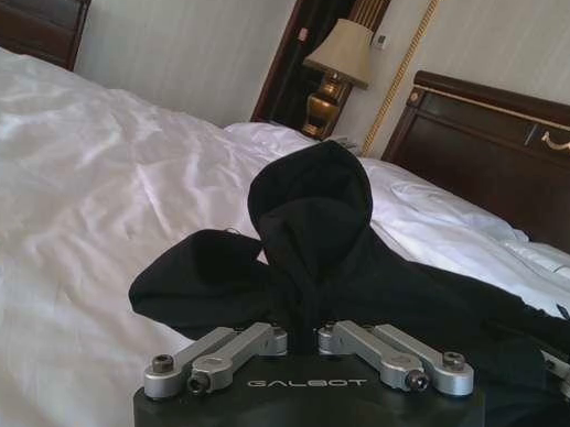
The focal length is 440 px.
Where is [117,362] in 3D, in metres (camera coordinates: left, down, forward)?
(0.127, 0.113, 0.324)

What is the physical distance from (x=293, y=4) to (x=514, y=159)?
2.538 metres

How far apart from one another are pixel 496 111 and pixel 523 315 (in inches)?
78.73

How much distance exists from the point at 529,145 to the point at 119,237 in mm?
1887

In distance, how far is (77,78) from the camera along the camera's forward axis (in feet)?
4.558

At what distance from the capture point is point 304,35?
3.705 m

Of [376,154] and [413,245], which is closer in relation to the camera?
[413,245]

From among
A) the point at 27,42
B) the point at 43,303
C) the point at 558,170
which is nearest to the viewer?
the point at 43,303

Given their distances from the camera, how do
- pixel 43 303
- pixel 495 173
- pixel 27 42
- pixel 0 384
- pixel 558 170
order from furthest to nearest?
1. pixel 27 42
2. pixel 495 173
3. pixel 558 170
4. pixel 43 303
5. pixel 0 384

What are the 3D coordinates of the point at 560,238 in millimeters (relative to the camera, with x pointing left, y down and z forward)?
(-1082, 98, 1736)

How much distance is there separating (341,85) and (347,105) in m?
0.189

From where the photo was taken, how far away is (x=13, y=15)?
2.471m

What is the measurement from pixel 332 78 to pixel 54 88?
198.7cm

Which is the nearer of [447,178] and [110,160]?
[110,160]

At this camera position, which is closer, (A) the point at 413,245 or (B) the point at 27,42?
(A) the point at 413,245

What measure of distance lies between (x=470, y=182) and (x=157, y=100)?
2523 mm

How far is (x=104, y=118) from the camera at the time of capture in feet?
3.240

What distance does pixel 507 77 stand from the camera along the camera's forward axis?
2061 millimetres

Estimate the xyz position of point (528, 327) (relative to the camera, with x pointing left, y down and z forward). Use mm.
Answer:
(-160, 75, 289)

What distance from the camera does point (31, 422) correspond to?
0.834ft

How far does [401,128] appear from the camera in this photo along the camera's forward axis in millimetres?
2437

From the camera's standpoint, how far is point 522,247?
143.0 centimetres

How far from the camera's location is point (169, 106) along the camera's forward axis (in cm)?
359.3
